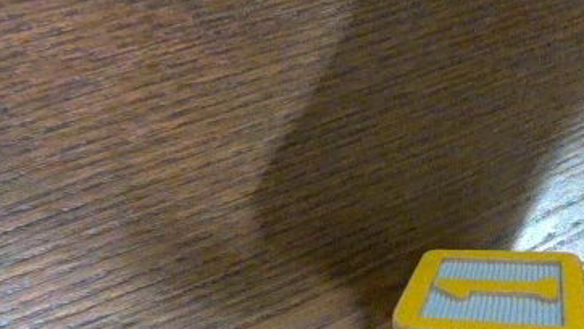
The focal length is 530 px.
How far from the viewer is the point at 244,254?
0.098 meters

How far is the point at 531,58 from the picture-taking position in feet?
0.332

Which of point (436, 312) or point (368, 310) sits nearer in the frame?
point (436, 312)

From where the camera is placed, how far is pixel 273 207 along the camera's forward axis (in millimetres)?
98

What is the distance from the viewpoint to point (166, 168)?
0.305ft

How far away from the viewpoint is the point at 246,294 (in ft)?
0.327

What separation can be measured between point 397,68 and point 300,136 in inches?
0.86

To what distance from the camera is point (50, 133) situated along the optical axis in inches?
3.50

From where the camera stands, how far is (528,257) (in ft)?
0.292

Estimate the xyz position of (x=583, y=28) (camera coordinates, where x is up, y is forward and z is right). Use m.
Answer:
(0.028, 0.102, 0.060)

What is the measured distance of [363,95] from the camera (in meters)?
0.097

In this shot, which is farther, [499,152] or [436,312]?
[499,152]

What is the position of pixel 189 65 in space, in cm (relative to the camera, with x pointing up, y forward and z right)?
(1.6, 9.1, -1.6)

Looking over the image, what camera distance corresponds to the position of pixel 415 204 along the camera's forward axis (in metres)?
0.103

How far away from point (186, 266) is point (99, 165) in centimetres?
2.3

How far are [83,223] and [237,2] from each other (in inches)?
1.75

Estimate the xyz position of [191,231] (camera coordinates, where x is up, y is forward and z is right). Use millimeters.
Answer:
(-12, 96, -17)

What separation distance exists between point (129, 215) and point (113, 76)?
2.3 centimetres
